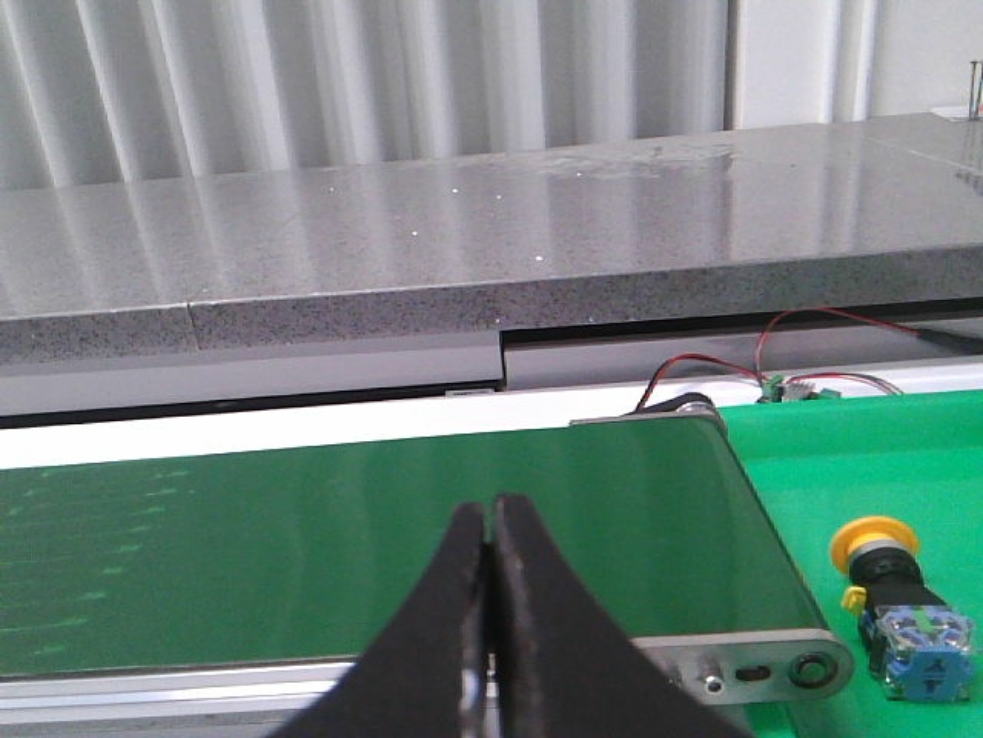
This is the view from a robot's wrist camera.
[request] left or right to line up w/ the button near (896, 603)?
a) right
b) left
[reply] a)
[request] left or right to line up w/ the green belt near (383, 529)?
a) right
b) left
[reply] b)
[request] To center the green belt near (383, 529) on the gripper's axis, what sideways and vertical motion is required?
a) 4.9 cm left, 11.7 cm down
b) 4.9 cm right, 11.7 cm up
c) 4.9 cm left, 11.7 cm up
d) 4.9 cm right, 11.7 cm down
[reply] a)
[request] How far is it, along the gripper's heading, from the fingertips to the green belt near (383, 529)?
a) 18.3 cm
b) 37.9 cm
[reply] a)
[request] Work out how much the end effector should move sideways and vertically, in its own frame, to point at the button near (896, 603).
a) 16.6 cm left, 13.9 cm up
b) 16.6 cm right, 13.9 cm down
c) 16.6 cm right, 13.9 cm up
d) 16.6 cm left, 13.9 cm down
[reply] b)
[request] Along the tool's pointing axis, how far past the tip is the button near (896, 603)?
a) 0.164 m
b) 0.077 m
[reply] a)
